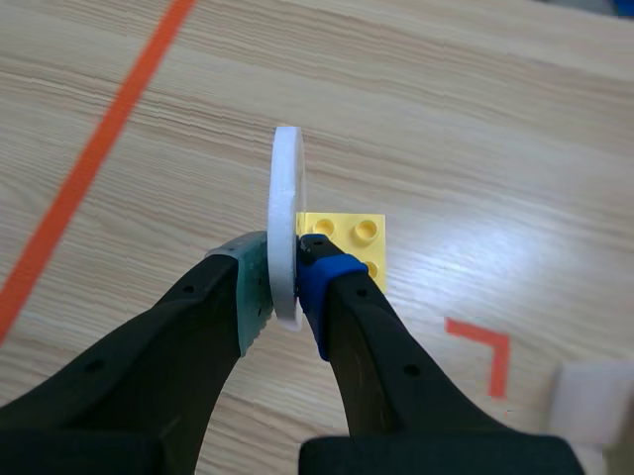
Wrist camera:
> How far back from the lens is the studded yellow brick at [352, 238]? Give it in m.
About 0.142 m from the camera.
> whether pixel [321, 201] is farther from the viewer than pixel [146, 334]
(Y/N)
Y.
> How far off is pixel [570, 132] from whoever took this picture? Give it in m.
0.318 m or so.
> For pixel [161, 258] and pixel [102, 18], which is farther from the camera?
Pixel [102, 18] is farther.
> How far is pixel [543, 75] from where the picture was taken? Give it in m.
Depth: 0.338 m.
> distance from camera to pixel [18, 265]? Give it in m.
0.259 m.
